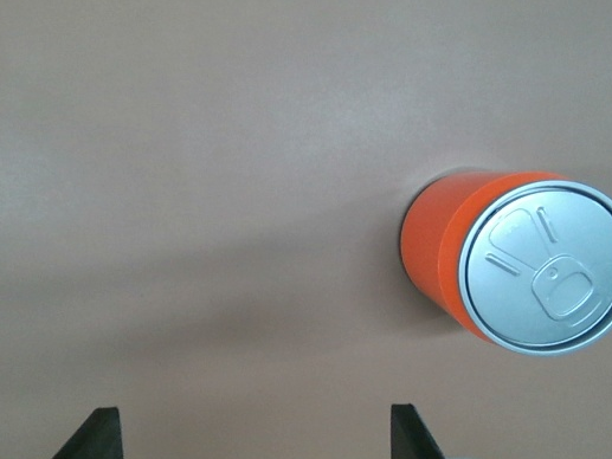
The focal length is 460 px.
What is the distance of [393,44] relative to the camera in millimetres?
594

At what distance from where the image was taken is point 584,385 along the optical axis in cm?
65.5

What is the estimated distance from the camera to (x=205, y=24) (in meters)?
0.587

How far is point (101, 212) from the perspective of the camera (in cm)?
61.4

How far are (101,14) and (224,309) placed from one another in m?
0.419

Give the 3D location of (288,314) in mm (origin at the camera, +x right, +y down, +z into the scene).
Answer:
(-25, 118, 636)

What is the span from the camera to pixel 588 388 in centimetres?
65.6

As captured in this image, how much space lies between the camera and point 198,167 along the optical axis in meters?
0.609

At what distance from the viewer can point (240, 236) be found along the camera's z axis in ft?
2.039

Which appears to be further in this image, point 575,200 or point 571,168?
point 571,168

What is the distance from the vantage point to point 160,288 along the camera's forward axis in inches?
24.73

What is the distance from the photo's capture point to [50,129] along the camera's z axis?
599 mm

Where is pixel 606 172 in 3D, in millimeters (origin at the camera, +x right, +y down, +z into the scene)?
(395, -75, 618)

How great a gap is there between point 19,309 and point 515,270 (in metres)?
0.638

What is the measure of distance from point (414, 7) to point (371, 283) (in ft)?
1.179

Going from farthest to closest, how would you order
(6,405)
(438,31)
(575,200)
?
(6,405)
(438,31)
(575,200)

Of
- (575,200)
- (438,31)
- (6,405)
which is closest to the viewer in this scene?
(575,200)

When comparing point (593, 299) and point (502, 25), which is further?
point (502, 25)

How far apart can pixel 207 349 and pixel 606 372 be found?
566 millimetres

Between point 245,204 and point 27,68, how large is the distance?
13.24 inches

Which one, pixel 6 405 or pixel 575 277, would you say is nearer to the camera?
pixel 575 277

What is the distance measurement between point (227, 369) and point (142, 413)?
14.6 centimetres

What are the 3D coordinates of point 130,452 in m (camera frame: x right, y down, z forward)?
(-0.262, 0.333, 0.658)
